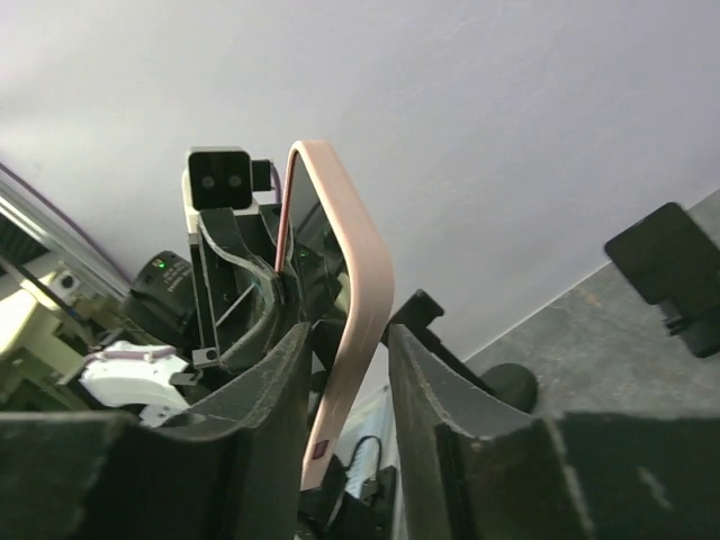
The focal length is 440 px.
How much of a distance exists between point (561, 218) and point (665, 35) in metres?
0.244

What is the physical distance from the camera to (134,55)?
64.7 centimetres

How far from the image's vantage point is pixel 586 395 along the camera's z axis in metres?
0.455

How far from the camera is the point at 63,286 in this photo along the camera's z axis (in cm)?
81.1

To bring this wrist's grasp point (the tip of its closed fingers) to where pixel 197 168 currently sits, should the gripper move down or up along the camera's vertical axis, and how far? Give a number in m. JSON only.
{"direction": "up", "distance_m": 0.090}

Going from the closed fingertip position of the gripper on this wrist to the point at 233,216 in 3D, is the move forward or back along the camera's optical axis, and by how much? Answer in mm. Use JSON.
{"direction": "forward", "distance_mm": 125}

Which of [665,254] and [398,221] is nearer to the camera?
[665,254]

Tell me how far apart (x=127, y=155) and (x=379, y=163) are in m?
0.423

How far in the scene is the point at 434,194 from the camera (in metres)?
0.652

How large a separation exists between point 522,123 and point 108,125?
2.090 feet

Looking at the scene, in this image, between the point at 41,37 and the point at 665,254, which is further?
the point at 41,37

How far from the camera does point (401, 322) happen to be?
1.610ft

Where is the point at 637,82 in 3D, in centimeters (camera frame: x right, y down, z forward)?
(34.6, -23.3, 53.9)

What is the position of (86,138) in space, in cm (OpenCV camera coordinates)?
(-45.3, -22.0, 72.5)

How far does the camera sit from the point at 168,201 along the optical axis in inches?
29.47

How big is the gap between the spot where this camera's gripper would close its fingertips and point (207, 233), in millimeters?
145

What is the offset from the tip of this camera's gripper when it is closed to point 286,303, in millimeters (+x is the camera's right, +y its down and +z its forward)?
(-30, -7, 45)

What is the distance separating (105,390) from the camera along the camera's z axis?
47.5 centimetres

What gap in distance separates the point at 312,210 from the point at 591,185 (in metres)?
0.565

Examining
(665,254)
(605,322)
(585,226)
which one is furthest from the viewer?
(585,226)

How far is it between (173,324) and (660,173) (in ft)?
2.030

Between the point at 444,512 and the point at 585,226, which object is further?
the point at 585,226

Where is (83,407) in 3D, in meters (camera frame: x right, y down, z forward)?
(-0.309, 0.155, 0.491)

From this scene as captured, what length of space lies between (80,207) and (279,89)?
1.472 ft

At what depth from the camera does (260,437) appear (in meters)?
0.061

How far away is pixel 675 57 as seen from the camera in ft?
1.708

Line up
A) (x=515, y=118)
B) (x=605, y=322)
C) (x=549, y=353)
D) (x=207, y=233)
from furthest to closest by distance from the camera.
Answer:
(x=515, y=118), (x=549, y=353), (x=605, y=322), (x=207, y=233)
